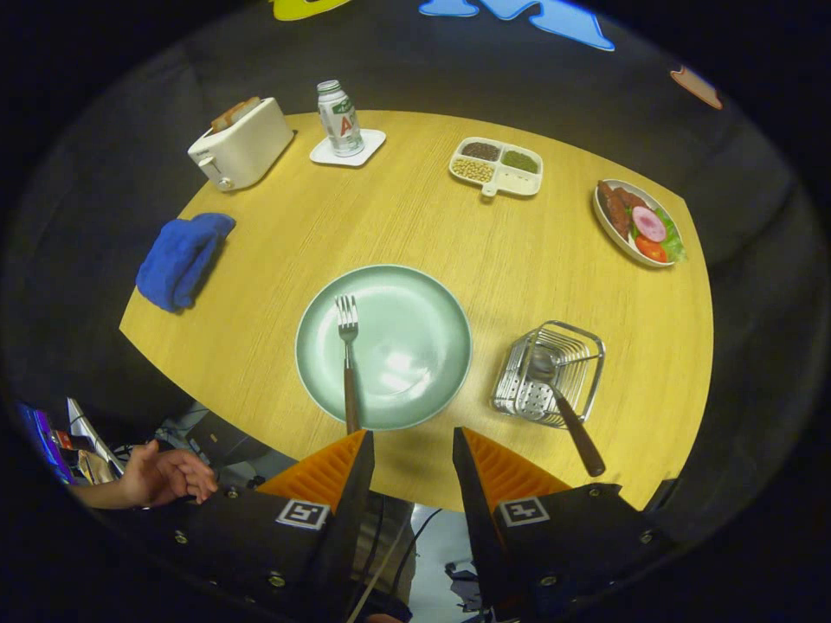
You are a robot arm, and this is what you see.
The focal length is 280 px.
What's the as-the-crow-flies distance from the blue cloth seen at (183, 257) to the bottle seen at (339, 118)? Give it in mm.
Estimated: 358 millimeters.
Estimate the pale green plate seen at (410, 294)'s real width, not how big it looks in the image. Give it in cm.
20.5 centimeters or so.
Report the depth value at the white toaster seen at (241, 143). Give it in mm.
Maybe 338 millimeters.
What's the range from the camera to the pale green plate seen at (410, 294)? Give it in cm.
34.4 centimeters, roughly.
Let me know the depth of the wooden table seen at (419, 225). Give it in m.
The wooden table seen at (419, 225) sits about 0.387 meters away.
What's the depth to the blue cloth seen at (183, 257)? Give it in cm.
Approximately 30.5 centimeters.
